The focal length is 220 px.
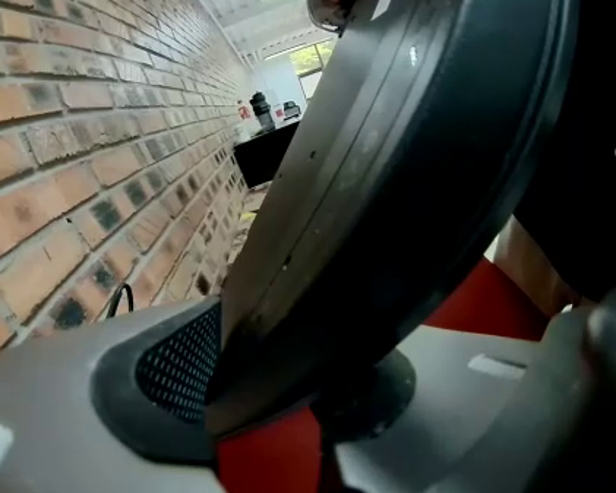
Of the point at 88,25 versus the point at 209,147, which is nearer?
the point at 88,25

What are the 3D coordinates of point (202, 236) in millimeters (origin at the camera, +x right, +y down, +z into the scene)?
(-258, -18, 508)

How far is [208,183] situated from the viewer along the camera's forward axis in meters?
0.614

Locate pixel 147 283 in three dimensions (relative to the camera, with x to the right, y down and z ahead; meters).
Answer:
(-0.240, 0.068, 0.288)

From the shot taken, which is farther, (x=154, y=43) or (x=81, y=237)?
(x=154, y=43)

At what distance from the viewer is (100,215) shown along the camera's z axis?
211 mm

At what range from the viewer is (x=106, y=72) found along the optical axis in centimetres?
20.6

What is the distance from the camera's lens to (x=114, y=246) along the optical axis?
234mm

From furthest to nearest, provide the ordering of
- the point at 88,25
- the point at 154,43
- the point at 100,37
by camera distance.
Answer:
the point at 154,43 → the point at 100,37 → the point at 88,25

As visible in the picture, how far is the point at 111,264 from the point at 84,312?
0.077 m

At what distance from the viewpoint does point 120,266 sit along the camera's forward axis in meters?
0.239

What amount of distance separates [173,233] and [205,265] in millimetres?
130

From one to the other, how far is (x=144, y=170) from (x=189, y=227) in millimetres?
171

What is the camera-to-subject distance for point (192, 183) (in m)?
0.510

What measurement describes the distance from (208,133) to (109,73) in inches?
20.18

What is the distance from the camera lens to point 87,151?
0.614ft

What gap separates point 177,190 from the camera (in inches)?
16.89
